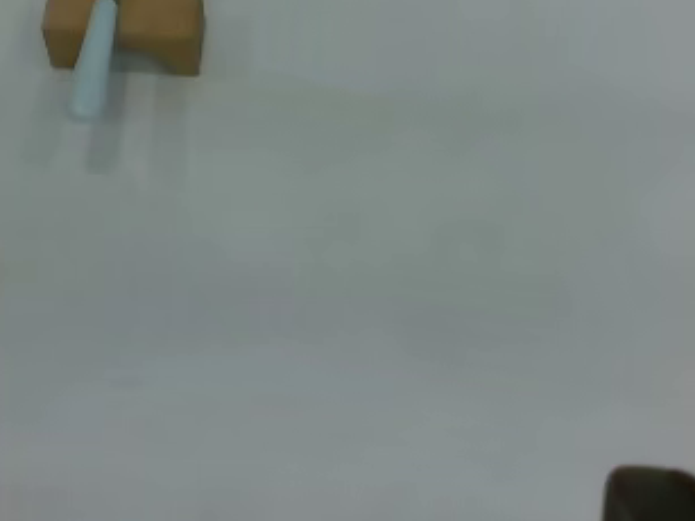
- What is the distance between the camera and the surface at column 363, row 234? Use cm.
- The camera is 51.9 centimetres from the surface at column 363, row 234.
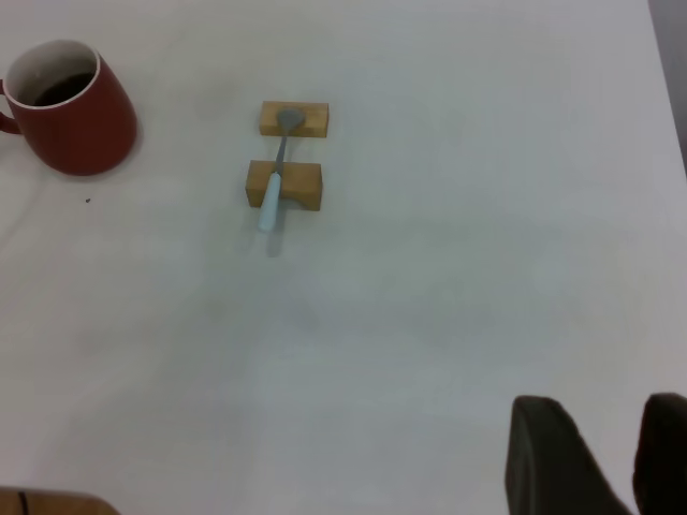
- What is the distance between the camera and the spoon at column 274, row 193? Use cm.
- The camera is 52.0 centimetres from the spoon at column 274, row 193.
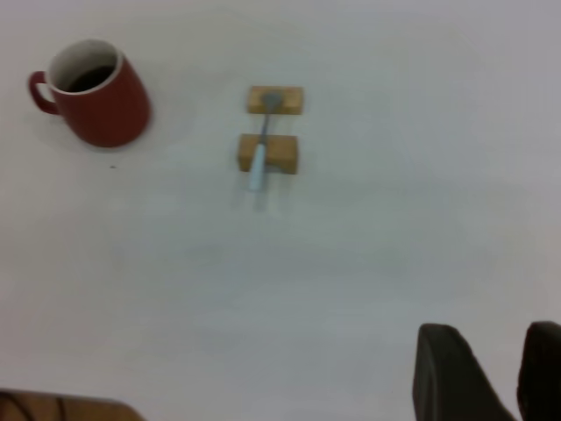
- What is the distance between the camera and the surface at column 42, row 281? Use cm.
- The camera is 51.3 centimetres from the surface at column 42, row 281.
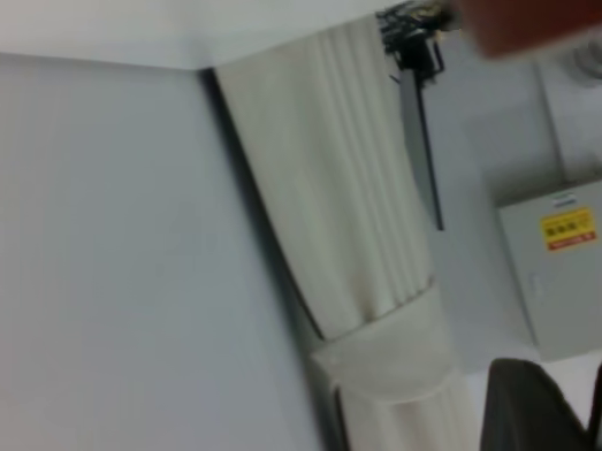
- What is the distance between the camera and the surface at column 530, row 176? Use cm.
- The camera is 262.9 centimetres from the surface at column 530, row 176.
